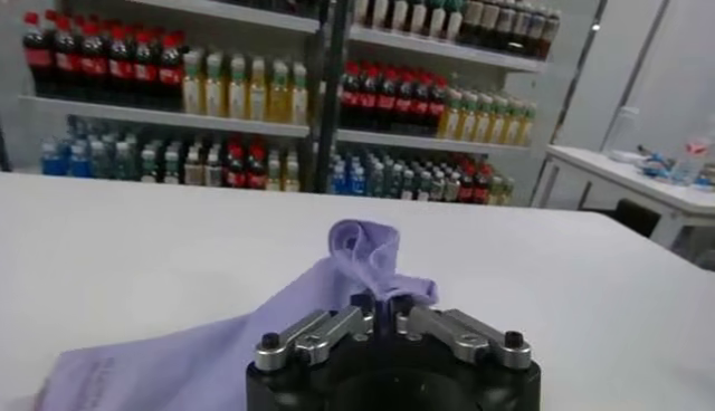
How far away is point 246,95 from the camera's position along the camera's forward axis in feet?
4.25

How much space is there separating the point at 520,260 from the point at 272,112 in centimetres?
106.3

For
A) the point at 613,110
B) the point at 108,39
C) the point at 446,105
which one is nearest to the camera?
the point at 108,39

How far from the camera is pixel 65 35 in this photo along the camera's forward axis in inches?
43.55

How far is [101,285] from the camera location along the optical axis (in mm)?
349

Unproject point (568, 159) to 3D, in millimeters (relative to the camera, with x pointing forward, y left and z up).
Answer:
(1378, -792, 196)

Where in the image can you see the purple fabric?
(369, 257)

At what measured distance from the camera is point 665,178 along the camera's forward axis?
1.22 m

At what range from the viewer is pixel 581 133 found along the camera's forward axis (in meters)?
2.37

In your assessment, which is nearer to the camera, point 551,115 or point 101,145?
point 101,145

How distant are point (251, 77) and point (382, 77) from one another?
1.588 ft

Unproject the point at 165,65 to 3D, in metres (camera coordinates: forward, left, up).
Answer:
(1.195, 0.627, 0.477)

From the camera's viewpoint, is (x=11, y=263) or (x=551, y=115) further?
(x=551, y=115)

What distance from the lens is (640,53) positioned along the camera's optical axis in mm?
2213

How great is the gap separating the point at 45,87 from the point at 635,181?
1.87 metres

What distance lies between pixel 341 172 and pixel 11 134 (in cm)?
106.5

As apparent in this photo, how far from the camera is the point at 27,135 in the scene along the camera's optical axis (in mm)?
1198

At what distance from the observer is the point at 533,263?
545 mm
